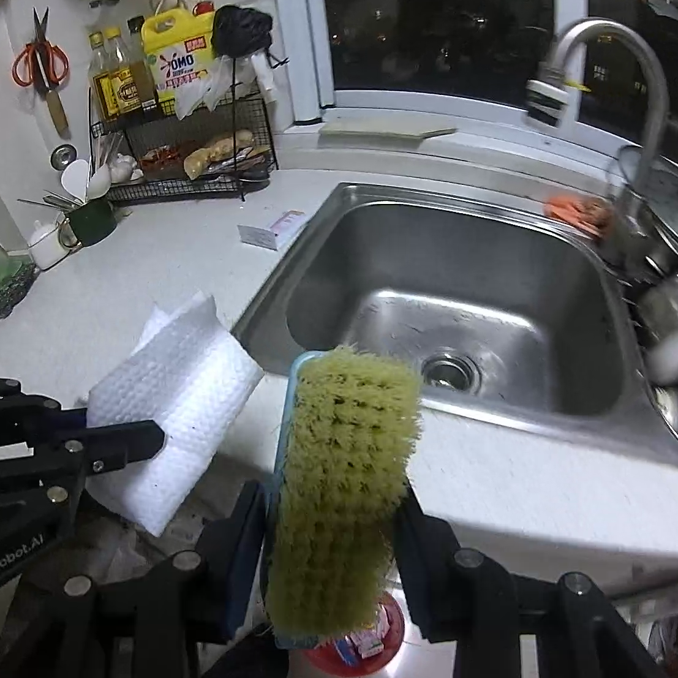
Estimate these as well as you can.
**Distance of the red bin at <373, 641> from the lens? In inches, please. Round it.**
28 in

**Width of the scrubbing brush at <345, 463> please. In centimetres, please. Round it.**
3 cm

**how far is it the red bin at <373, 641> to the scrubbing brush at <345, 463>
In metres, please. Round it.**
0.83 m

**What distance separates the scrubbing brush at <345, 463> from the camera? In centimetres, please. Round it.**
10 cm

